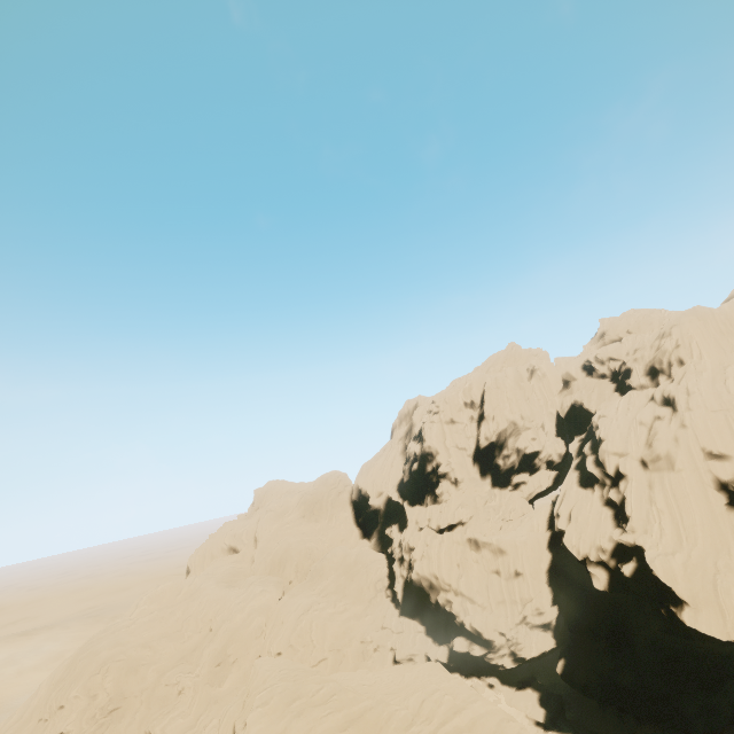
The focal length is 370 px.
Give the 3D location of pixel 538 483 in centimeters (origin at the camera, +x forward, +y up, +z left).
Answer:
(5856, -1858, -2736)

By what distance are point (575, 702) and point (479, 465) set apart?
28081 mm

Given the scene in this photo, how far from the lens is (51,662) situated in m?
67.0

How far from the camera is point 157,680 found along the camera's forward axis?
49.1 meters

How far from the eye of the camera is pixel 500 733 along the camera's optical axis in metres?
30.0

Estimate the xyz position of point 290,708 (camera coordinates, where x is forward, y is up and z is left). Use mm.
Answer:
(28969, -26932, 6020)

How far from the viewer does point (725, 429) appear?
1421 inches

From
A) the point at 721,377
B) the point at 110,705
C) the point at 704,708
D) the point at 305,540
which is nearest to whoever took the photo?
the point at 704,708

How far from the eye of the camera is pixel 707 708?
33.0m

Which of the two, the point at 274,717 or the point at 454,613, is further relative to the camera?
the point at 454,613

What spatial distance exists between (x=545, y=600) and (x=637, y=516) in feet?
52.0

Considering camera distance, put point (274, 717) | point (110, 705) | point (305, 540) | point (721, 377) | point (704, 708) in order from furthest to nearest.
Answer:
point (305, 540) → point (110, 705) → point (721, 377) → point (704, 708) → point (274, 717)

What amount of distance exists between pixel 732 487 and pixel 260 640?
200ft

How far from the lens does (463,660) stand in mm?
48438

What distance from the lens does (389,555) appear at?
67.1 m

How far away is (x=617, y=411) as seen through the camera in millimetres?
49438

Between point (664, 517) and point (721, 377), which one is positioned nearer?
point (664, 517)

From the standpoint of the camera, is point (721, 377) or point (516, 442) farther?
point (516, 442)

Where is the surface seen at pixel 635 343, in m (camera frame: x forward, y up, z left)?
(59.00, 3.78, -43.24)

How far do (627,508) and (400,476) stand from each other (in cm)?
3862

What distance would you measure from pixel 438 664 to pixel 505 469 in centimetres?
2897

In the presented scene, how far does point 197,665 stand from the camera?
50688mm

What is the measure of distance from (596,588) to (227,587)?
5472 centimetres
